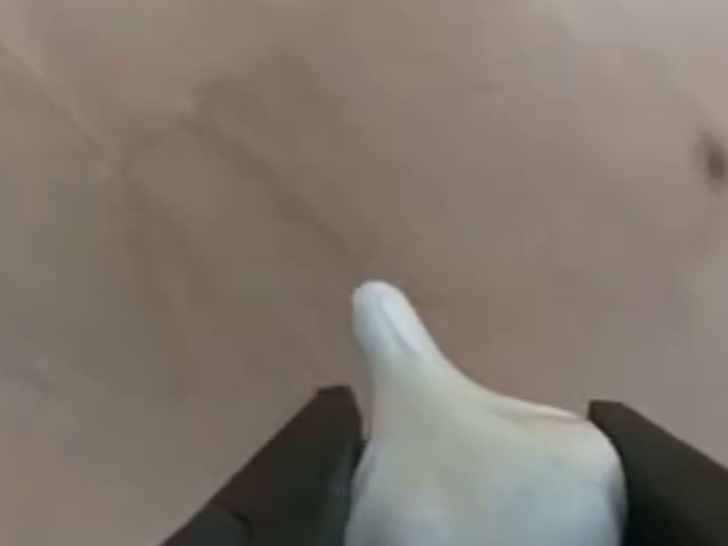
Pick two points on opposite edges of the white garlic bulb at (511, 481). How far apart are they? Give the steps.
Real size ≈ 2.6 cm
Endpoints: (356, 476), (622, 485)
Size in pixels = √((622 - 356)² + (485 - 476)²) = 266 px
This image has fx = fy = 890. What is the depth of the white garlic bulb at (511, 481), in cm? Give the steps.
Depth = focal length × real size / size in pixels = 890 × 2.6 / 266 = 8.7 cm
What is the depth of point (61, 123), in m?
0.107
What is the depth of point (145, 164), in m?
0.109
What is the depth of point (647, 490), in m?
0.082
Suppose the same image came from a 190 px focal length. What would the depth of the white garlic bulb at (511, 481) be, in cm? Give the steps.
Depth = focal length × real size / size in pixels = 190 × 2.6 / 266 = 1.9 cm
